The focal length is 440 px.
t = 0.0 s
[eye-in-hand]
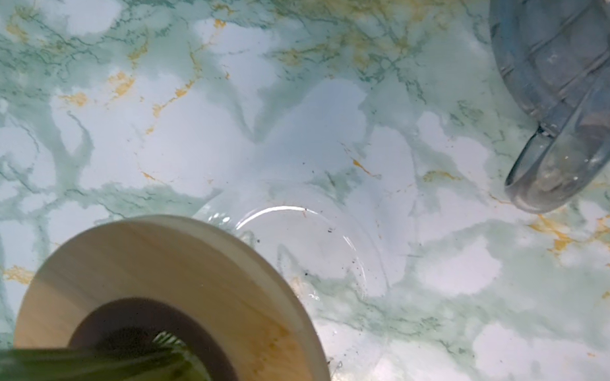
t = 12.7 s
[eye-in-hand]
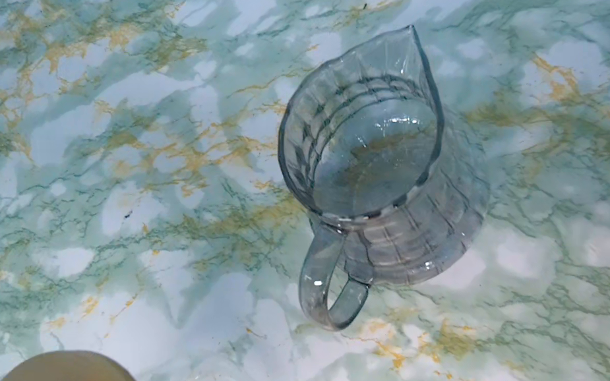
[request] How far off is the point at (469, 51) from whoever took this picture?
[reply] 28.7cm.
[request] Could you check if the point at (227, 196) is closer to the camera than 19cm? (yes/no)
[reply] No.
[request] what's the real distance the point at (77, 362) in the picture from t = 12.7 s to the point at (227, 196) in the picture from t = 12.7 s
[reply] 16.1cm.
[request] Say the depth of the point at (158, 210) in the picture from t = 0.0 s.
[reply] 26.7cm.
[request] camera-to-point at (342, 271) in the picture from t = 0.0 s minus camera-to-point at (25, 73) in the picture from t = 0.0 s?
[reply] -6.2cm.
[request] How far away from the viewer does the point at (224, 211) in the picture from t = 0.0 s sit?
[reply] 25.2cm.
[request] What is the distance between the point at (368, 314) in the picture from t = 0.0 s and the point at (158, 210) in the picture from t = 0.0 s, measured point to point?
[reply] 13.4cm.
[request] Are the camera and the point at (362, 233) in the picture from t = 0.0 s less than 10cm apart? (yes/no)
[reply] No.
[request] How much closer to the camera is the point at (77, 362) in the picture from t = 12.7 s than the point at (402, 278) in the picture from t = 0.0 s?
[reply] 3.0cm.
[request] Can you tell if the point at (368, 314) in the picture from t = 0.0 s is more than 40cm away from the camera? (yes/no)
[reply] No.
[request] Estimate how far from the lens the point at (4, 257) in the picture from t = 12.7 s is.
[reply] 41.1cm.
